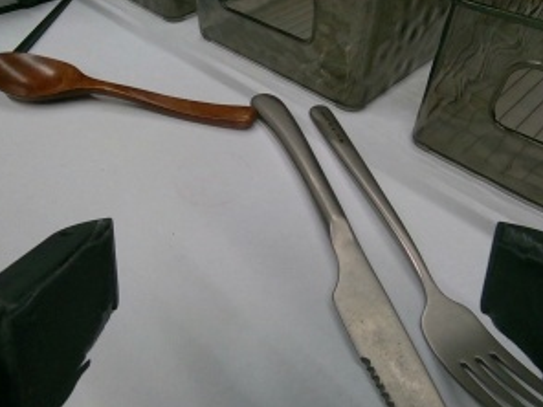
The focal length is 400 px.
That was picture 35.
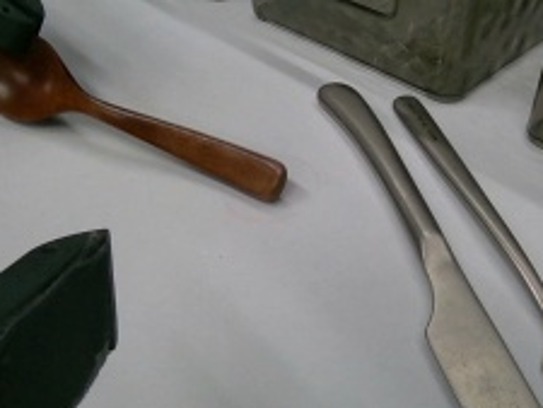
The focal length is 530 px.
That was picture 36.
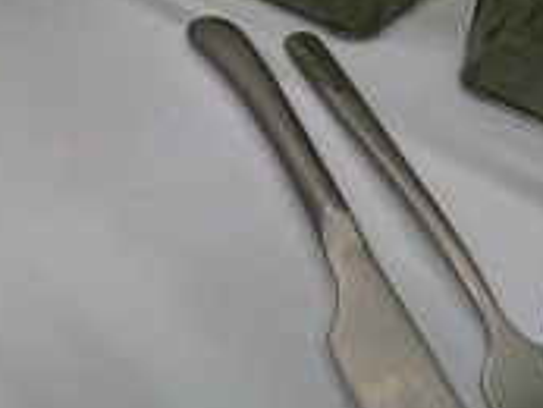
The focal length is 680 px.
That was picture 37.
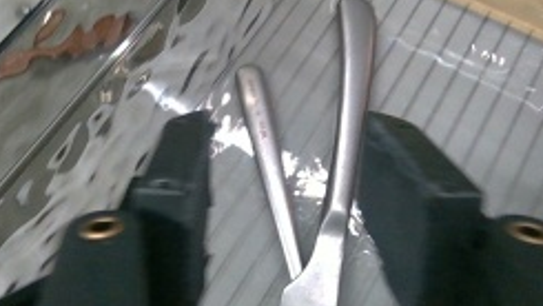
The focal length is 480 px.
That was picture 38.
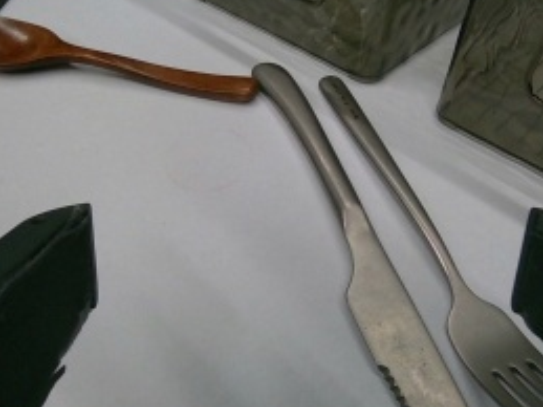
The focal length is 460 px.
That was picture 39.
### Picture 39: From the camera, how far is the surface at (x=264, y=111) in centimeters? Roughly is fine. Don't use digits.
twenty-two centimetres

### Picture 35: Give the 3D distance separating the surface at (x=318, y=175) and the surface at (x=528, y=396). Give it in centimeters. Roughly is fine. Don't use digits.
twelve centimetres

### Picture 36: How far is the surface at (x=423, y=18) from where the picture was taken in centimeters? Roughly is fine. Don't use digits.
twenty-two centimetres

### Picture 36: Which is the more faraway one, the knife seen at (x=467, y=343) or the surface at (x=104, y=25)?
the surface at (x=104, y=25)

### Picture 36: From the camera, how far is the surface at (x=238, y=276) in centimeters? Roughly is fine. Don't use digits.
eighteen centimetres

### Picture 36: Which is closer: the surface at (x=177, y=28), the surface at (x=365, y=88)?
the surface at (x=365, y=88)

